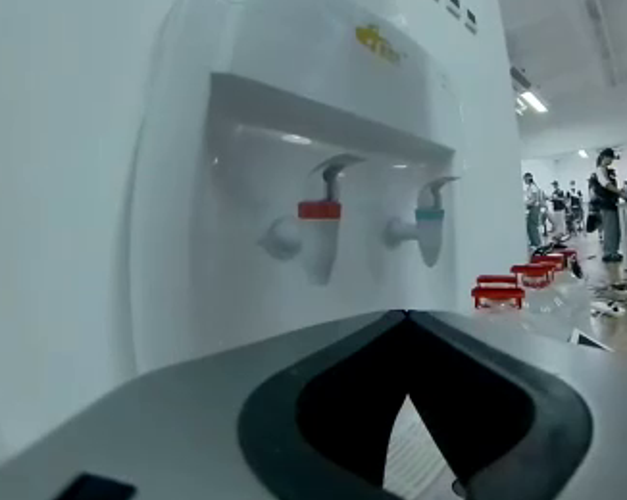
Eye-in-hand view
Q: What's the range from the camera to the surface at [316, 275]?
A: 18.1 centimetres, roughly.
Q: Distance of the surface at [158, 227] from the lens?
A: It's about 15.0 centimetres away.
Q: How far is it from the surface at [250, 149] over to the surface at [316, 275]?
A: Straight line: 8.9 centimetres.
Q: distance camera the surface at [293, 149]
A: It's roughly 20.7 centimetres from the lens.
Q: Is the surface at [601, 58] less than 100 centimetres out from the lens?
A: No.
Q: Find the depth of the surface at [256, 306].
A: About 21.1 centimetres.
